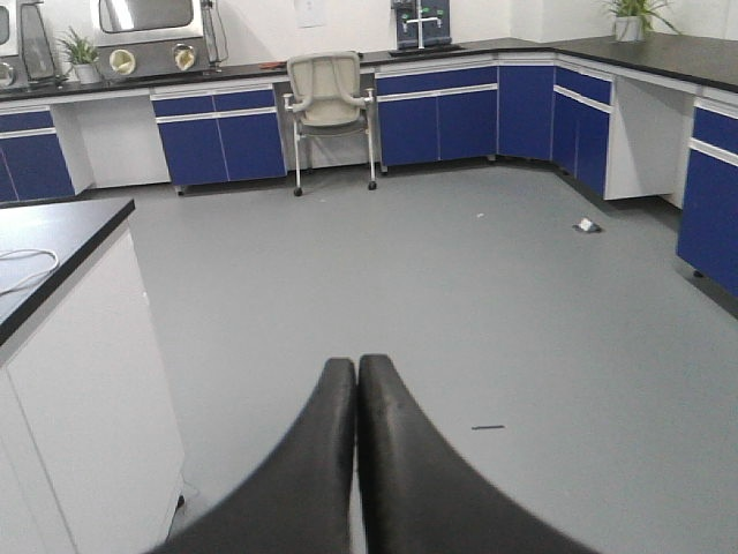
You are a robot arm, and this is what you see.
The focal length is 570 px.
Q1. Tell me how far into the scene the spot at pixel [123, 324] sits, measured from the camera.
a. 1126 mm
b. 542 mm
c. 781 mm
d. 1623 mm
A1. a

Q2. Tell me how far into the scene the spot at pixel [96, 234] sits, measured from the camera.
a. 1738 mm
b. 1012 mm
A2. b

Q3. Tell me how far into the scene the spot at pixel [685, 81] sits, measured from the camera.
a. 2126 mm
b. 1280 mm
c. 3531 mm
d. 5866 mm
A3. a

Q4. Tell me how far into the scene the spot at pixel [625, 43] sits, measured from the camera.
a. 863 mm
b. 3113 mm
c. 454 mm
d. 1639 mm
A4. b

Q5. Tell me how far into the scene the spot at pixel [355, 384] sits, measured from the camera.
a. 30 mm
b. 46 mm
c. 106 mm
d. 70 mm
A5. c

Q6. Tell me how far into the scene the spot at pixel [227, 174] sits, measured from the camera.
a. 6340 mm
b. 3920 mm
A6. b

